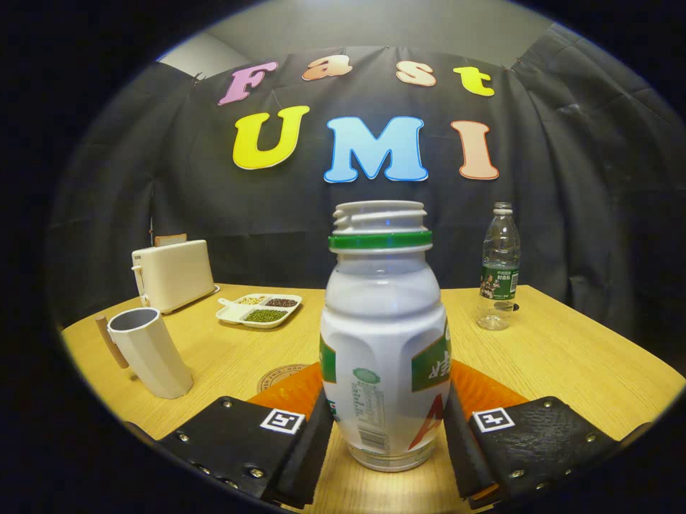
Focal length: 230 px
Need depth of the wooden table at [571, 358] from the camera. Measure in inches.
It's roughly 6.3 in from the lens.
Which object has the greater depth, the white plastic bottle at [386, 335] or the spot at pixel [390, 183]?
It's the spot at pixel [390, 183].
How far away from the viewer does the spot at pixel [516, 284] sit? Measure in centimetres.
Close to 28.6 cm.
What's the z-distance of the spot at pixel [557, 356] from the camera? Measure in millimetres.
Close to 176 mm.
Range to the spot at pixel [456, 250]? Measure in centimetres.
Somewhere near 72.2 cm.
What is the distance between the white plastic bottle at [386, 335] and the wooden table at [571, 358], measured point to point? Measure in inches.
I get 12.0 in.
